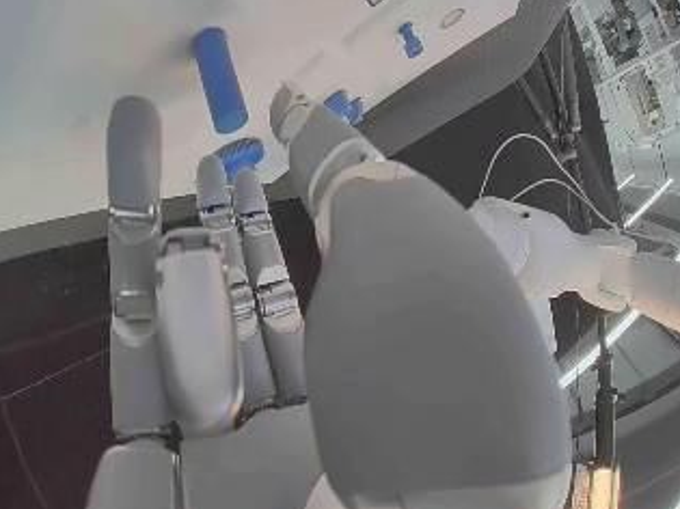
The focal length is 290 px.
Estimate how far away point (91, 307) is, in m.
0.583
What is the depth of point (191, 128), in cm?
19.9
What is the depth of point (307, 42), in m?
0.175
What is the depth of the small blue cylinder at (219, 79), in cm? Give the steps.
Physical span ~ 4.5 cm
Edges: (206, 29), (233, 131)
Span in pixels = sqrt((233 - 206)**2 + (131 - 29)**2) = 106 px
Depth = focal length * physical span / span in pixels = 290 * 4.5 / 106 = 12.3 cm
